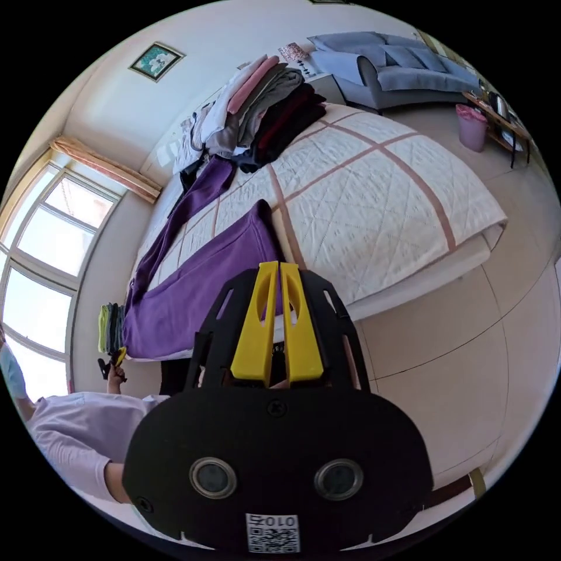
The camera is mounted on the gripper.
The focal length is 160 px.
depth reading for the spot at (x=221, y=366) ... 6.1 centimeters.
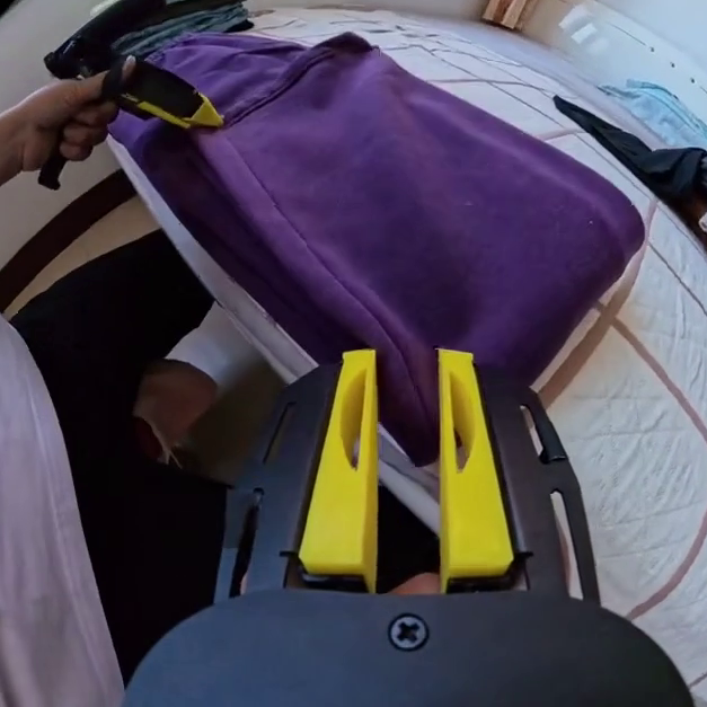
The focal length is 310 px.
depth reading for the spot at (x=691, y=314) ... 19.2 centimeters.
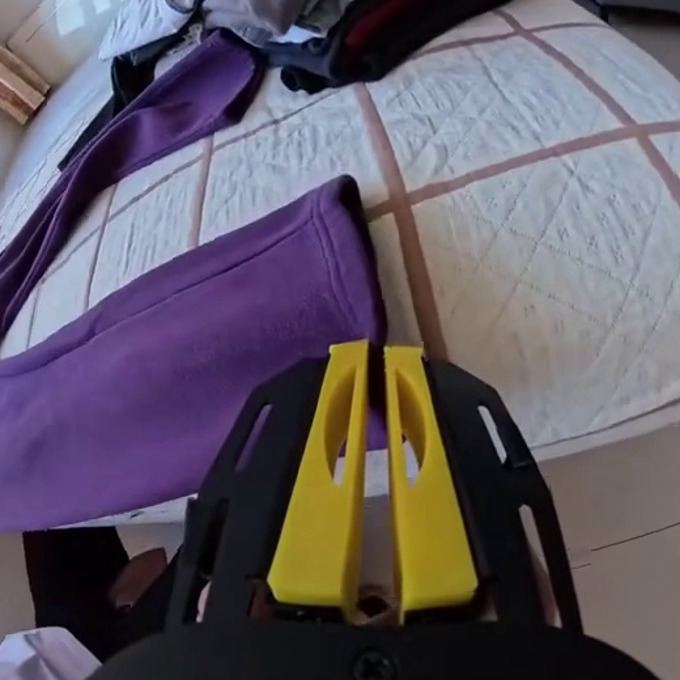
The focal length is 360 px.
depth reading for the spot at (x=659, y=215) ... 15.0 centimeters.
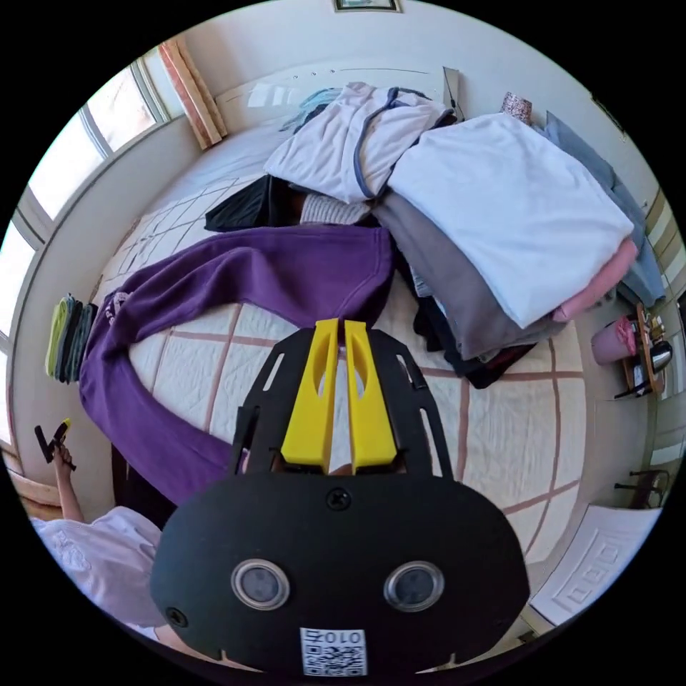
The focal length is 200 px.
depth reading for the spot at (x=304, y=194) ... 29.4 centimeters.
